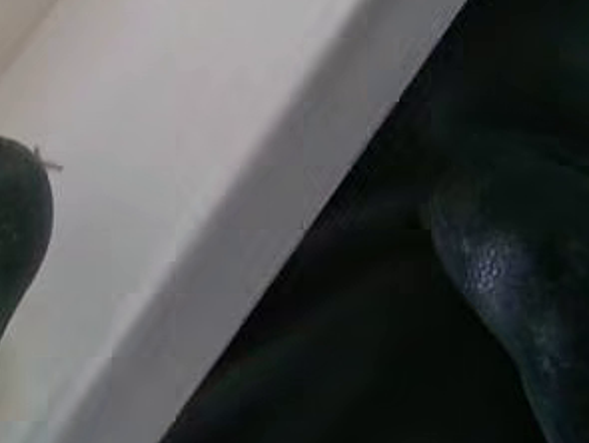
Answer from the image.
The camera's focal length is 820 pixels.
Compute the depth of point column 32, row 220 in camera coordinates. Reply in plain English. About 0.084 meters from the camera.
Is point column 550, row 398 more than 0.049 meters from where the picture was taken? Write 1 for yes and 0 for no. 1
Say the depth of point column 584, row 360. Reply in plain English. Looks like 0.076 meters.
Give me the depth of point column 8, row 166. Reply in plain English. That's 0.085 meters.
